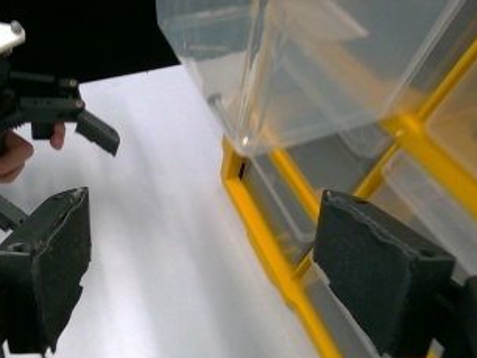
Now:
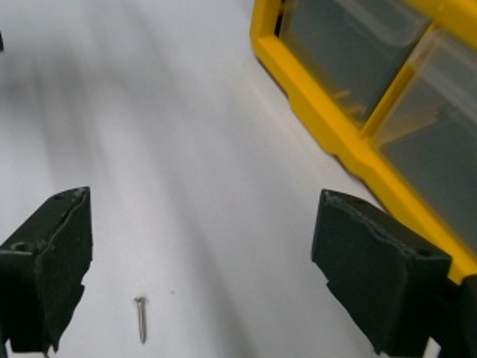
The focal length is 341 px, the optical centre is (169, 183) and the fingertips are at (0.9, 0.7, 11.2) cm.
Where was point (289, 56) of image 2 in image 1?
[247, 198]
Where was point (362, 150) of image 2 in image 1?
[291, 289]
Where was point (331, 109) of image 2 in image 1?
[272, 248]
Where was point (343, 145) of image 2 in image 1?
[279, 282]
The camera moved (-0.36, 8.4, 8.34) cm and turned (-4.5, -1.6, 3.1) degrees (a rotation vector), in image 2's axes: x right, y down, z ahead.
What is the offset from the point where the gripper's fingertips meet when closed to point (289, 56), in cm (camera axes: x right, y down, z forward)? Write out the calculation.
Match in image 1: (247, 198)
Lens distortion: small
With the camera's turn undone = (247, 198) rotated by (4.5, 1.6, -3.1) degrees = (257, 167)
Parallax in y = 167 - 56 = 111 px
Pixels from centre = 167 - 183 = -16 px
Depth = (focal length · move down - pixels from centre · move ahead) / parallax = (341 · 8.4 - (-16) · 8.34) / 111 = (2864.4 - (-133.44)) / 111 = 2997.84 / 111 = 27.0 cm
Right of the camera = (x - centre x) · depth / focal length = (289 - 169) · 27.0 / 341 = 9.5 cm
Down from the camera = (y - centre y) · depth / focal length = (56 - 183) · 27.0 / 341 = -10.1 cm
Offset = (right, down, depth) - fingertips = (9.5, -10.1, 27.0) - (0.9, 0.7, 11.2) = (8.6, -10.8, 15.8) cm
Between the fingers? no
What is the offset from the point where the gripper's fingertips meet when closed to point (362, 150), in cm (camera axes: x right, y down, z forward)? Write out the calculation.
Match in image 1: (291, 289)
Lens distortion: small
With the camera's turn undone = (291, 289) rotated by (4.5, 1.6, -3.1) degrees = (304, 254)
Parallax in y = 254 - 150 = 104 px
Pixels from centre = 254 - 183 = 71 px
Depth = (focal length · move down - pixels from centre · move ahead) / parallax = (341 · 8.4 - 71 · 8.34) / 104 = (2864.4 - 592.14) / 104 = 2272.26 / 104 = 21.8 cm
Right of the camera = (x - centre x) · depth / focal length = (362 - 169) · 21.8 / 341 = 12.3 cm
Down from the camera = (y - centre y) · depth / focal length = (150 - 183) · 21.8 / 341 = -2.1 cm
Offset = (right, down, depth) - fingertips = (12.3, -2.1, 21.8) - (0.9, 0.7, 11.2) = (11.4, -2.8, 10.6) cm
Between the fingers? no
